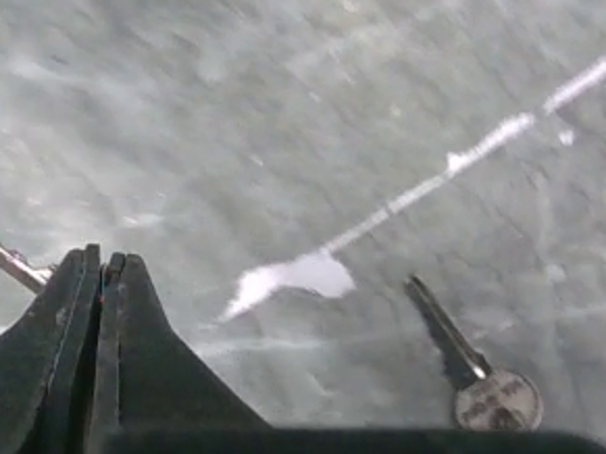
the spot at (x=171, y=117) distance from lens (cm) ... 22.9
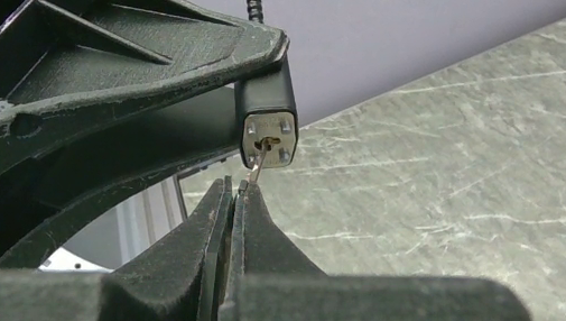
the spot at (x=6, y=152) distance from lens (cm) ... 13.4
